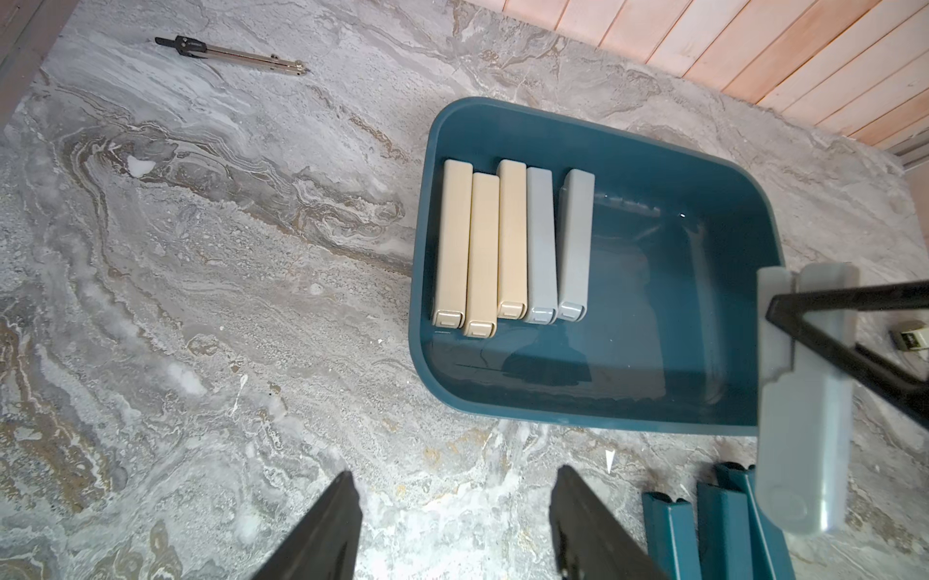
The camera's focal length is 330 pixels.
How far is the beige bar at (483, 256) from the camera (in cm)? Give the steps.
Actual size ~ 13.9 cm
Opposite edges: (479, 337), (489, 174)
Size in pixels = sqrt((489 - 479)**2 + (337 - 174)**2) = 163 px
Distance from the camera = focal length * actual size / size in pixels = 330 * 13.9 / 163 = 28.1 cm
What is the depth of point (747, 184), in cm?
31.8
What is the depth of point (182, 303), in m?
0.261
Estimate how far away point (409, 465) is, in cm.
26.6
